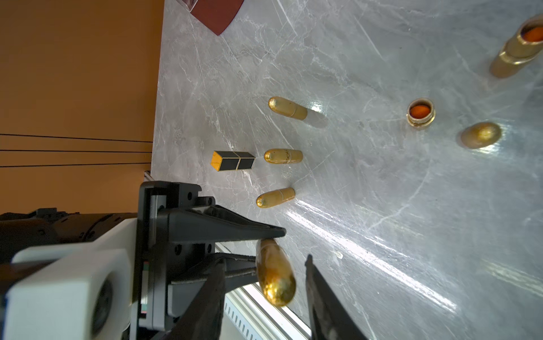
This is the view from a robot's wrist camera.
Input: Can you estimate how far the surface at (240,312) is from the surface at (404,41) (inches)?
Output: In the real scene, the surface at (404,41) and the surface at (240,312) are separated by 18.3 inches, point to point.
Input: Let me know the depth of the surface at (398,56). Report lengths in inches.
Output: The surface at (398,56) has a depth from the camera of 8.0 inches.
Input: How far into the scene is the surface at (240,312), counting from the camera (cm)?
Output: The surface at (240,312) sits 36.9 centimetres from the camera.
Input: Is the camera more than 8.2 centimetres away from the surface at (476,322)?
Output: Yes.
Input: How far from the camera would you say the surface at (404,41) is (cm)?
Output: From where the picture was taken, the surface at (404,41) is about 19.9 centimetres away.
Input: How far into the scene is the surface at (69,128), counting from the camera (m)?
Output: The surface at (69,128) lies at roughly 0.507 metres from the camera.
